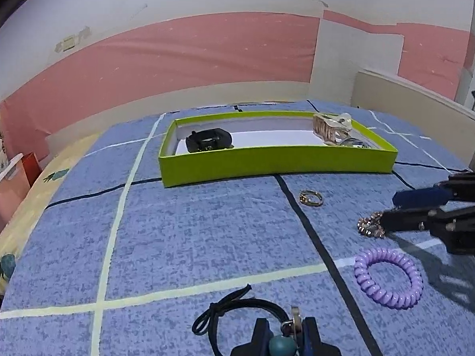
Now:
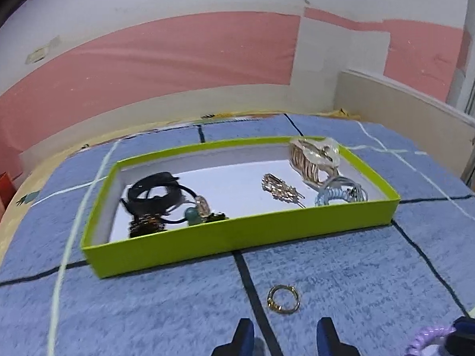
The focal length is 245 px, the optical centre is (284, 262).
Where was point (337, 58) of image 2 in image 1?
[354, 58]
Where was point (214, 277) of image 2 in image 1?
[260, 185]
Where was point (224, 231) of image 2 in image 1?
[268, 157]
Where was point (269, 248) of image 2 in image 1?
[300, 174]
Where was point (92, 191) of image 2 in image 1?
[148, 143]
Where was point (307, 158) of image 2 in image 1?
[327, 123]
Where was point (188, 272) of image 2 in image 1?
[240, 182]
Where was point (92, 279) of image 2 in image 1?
[157, 189]
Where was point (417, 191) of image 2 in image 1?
[418, 160]
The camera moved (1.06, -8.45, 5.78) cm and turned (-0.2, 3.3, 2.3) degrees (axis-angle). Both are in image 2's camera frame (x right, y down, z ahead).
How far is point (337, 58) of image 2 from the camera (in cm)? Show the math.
Same point in image 1: (354, 58)
Lens distortion: too large to triangulate
Estimated depth ≈ 104.9 cm
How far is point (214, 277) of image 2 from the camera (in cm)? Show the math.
Same point in image 1: (260, 185)
Lens distortion: small
With the camera's turn undone = (260, 185) rotated by (0.2, -3.3, -2.3) degrees = (242, 185)
Shift in y = 185 − 277 = -92 px
Pixels from centre = 185 − 262 = -77 px
Depth = (focal length × move down − pixels from centre × move ahead) / shift = (245 × (-8.45) − (-77) × 5.78) / (-92) = (-2070.25 − (-445.06)) / (-92) = -1625.19 / (-92) = 17.7 cm
